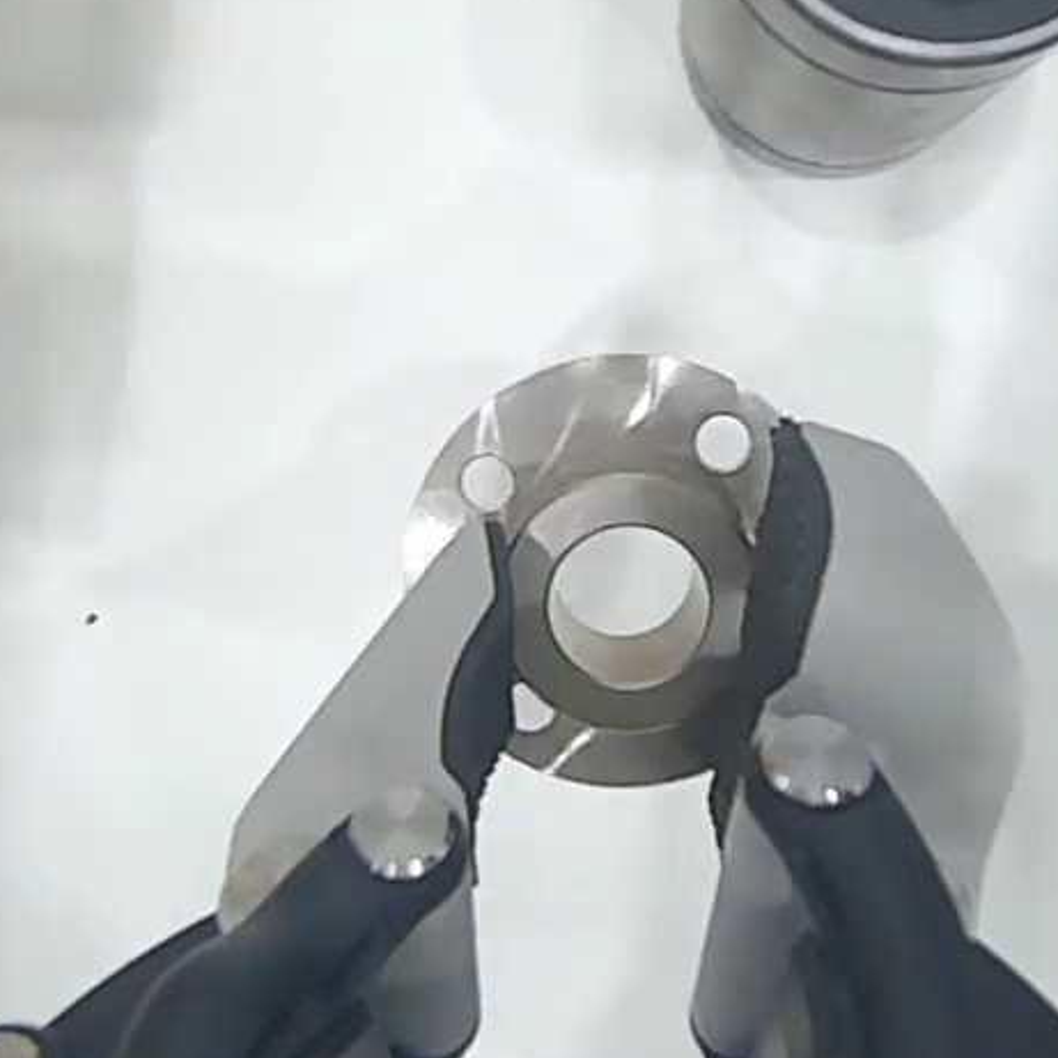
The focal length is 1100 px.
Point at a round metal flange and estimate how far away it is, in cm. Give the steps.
Location: (613, 441)
Endpoints: (561, 775), (602, 357)
Size in pixels = √((602 - 561)² + (775 - 357)²) = 420 px
True size ≈ 5.0 cm
Depth = focal length × true size / size in pixels = 1100 × 5.0 / 420 = 13.1 cm
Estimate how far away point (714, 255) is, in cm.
18.6
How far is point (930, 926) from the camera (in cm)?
7.9
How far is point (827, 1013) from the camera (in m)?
0.078
